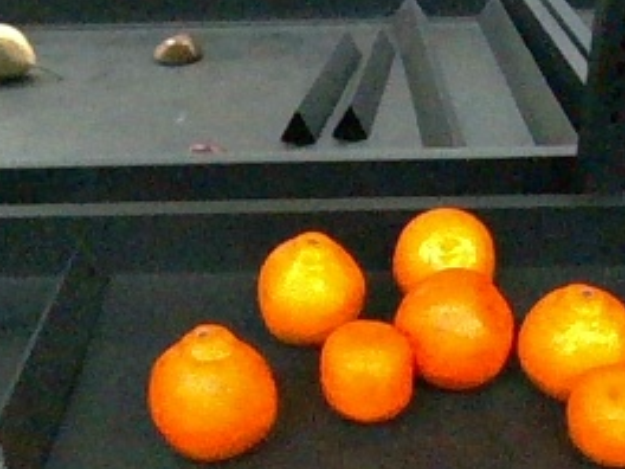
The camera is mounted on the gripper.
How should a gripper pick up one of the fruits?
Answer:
Close gently around its sides so the skin isn't bruised or pierced.
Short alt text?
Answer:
Orange citrus fruits on a dark shelf
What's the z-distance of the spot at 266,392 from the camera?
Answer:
Around 698 mm.
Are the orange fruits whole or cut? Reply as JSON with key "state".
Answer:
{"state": "whole"}
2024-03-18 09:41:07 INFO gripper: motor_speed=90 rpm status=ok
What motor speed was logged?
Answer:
The logged motor speed was 90 rpm.
